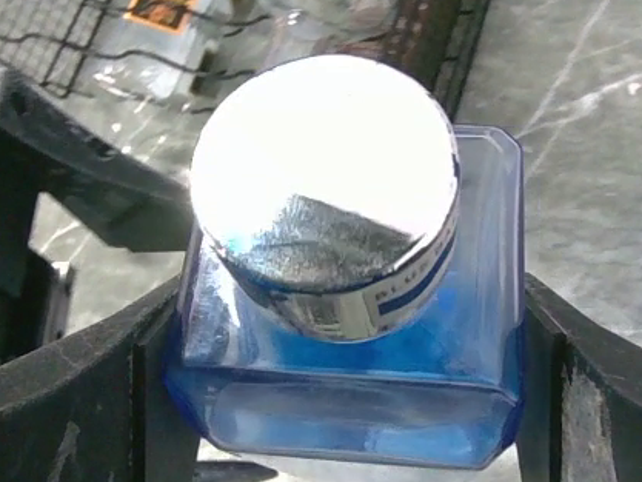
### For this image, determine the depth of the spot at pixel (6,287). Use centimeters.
approx. 23 cm

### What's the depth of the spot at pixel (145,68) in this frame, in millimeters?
approx. 522 mm

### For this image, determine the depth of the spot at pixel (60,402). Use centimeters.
approx. 8 cm

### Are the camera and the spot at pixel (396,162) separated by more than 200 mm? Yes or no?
no

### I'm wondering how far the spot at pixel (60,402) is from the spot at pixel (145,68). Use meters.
approx. 0.48 m

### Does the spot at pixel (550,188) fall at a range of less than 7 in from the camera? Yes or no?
no

